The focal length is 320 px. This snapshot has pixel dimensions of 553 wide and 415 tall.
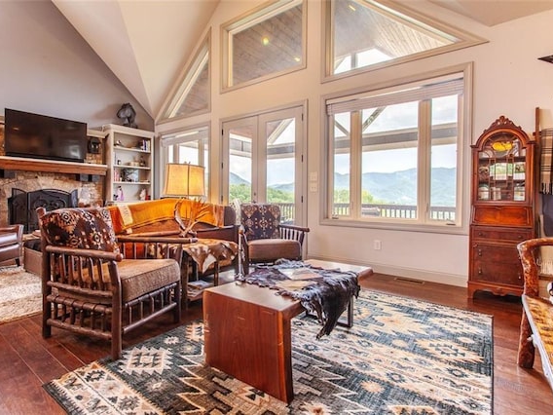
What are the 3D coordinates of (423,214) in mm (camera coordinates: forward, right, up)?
(3730, 1706, -85)

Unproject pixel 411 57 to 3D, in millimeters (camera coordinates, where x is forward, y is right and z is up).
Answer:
(3684, 1550, 1718)

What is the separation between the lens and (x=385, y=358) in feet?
6.10

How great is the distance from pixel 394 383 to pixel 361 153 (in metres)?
3.06

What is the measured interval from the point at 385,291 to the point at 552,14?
2.99m

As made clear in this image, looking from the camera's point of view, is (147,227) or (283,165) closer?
(147,227)

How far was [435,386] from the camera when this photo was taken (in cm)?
159

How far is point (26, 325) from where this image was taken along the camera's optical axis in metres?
2.33

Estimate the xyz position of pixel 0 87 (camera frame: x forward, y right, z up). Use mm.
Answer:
(4988, -4297, 1872)

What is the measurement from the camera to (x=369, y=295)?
301 centimetres

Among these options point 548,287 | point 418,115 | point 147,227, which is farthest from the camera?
point 418,115

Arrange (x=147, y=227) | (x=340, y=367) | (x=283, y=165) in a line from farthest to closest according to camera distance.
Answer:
(x=283, y=165) > (x=147, y=227) > (x=340, y=367)

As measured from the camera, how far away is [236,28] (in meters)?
5.44

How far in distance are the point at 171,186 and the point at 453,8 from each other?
3481 mm

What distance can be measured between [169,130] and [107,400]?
19.0 ft

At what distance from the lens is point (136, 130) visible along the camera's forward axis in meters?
6.40

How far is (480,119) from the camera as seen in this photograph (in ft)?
10.8

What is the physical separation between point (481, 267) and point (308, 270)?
185cm

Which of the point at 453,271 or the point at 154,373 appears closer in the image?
the point at 154,373

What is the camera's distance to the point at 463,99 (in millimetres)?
3394

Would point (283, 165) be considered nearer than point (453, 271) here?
No

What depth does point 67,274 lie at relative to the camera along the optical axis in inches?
81.5

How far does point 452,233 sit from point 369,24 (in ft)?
9.18
